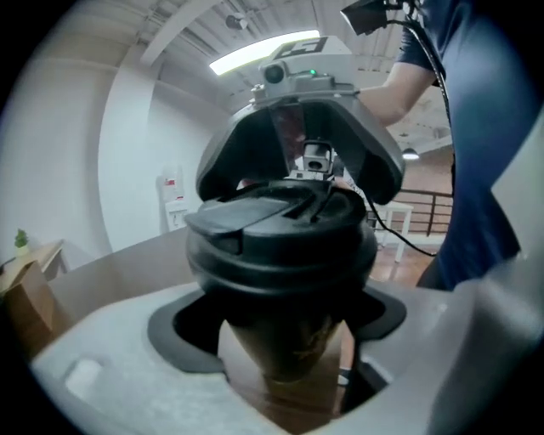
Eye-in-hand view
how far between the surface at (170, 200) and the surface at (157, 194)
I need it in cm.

approx. 21.3cm

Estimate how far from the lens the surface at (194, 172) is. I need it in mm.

approx. 1670mm

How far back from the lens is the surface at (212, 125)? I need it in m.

approx. 1.784m

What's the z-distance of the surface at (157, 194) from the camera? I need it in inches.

approx. 48.3in

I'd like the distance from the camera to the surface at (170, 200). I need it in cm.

approx. 126.2cm

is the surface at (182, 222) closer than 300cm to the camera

yes

